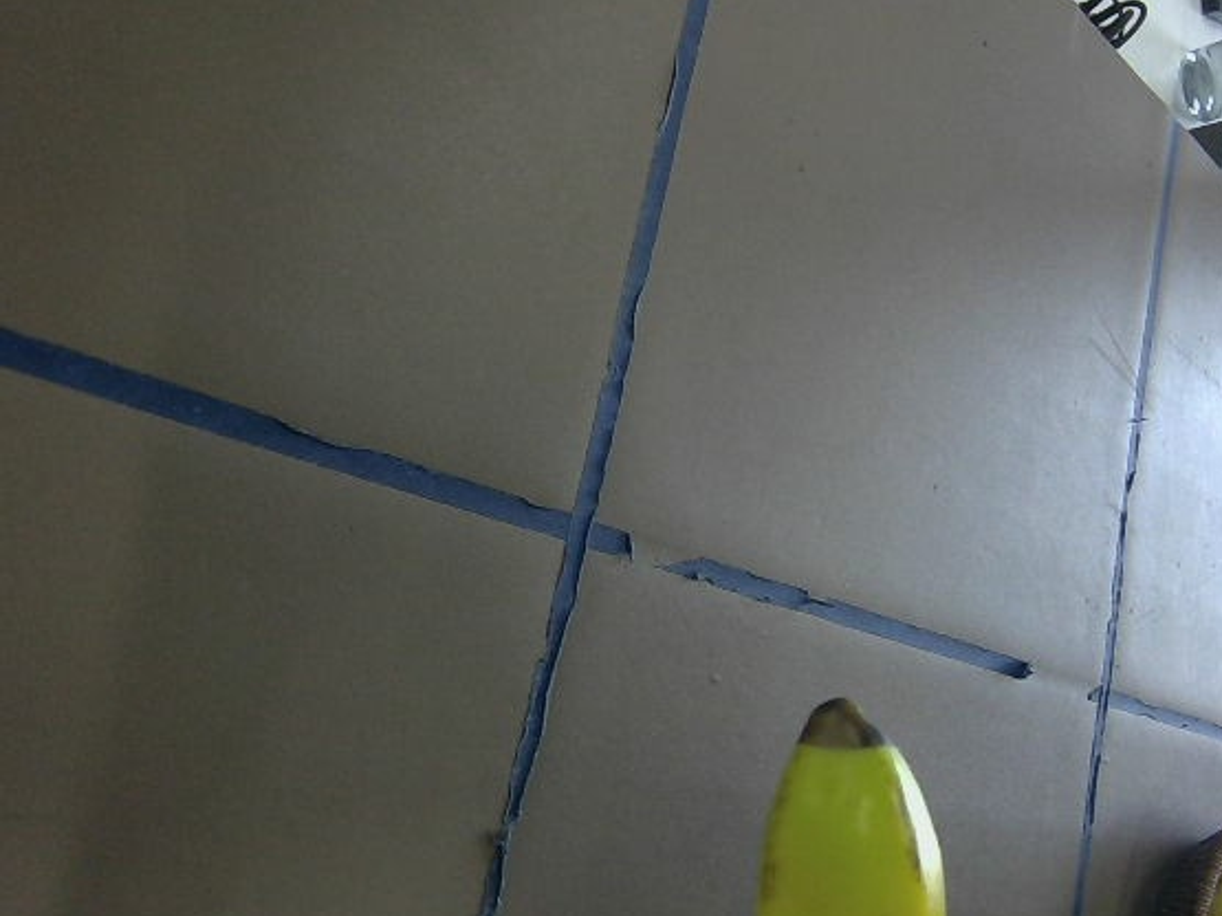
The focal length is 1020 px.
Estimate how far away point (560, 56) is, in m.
0.375
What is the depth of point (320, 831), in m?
0.311
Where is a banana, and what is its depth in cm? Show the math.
Pixel: (853, 868)
Endpoints: (765, 848), (939, 848)
Span in pixels = 939 - 765 = 174 px
Real span ≈ 2.5 cm
Distance from the camera = focal length * real span / span in pixels = 1020 * 2.5 / 174 = 14.7 cm
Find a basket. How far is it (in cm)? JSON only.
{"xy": [1181, 912], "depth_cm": 61.9}
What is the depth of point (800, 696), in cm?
44.9
